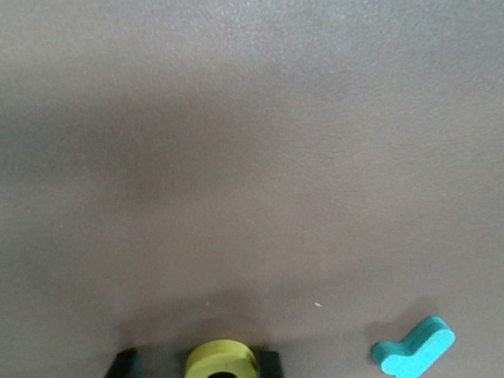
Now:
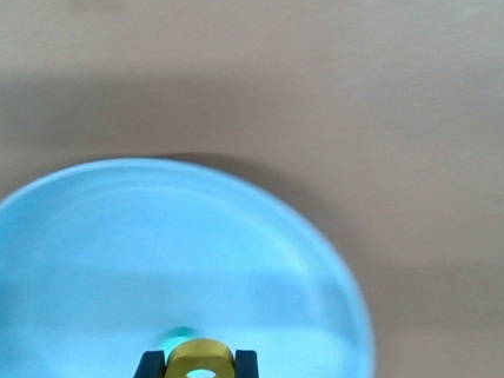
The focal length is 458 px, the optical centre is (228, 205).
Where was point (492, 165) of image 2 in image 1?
out of view
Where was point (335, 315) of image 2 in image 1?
out of view
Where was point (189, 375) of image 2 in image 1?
moved
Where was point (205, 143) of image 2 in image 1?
out of view
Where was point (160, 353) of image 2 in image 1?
on the gripper
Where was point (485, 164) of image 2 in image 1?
out of view
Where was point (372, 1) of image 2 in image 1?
out of view
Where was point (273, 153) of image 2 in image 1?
out of view
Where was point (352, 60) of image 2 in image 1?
out of view
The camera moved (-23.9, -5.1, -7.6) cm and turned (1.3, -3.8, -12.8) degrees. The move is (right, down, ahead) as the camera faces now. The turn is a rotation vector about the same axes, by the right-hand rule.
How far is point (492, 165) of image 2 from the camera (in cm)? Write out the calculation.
Match in image 1: out of view, so can't triangulate
Estimated depth ~ 19.8 cm
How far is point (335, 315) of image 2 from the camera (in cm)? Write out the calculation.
Match in image 1: out of view, so can't triangulate
Estimated depth ~ 21.0 cm
